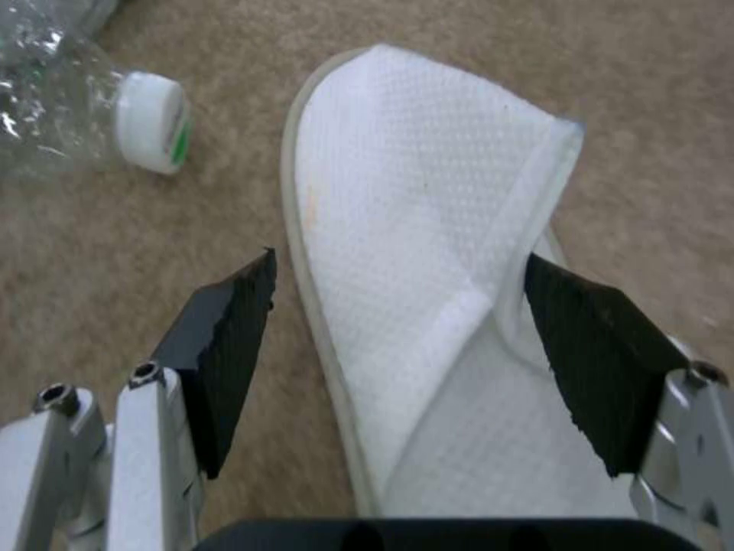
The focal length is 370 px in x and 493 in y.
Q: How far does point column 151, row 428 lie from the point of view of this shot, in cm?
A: 6.8 cm
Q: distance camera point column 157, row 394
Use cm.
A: 7.3 cm
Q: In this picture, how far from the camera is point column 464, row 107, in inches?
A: 6.2 in
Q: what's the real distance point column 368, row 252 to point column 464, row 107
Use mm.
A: 62 mm
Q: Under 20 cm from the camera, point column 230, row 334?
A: yes
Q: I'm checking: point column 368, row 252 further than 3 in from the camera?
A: yes
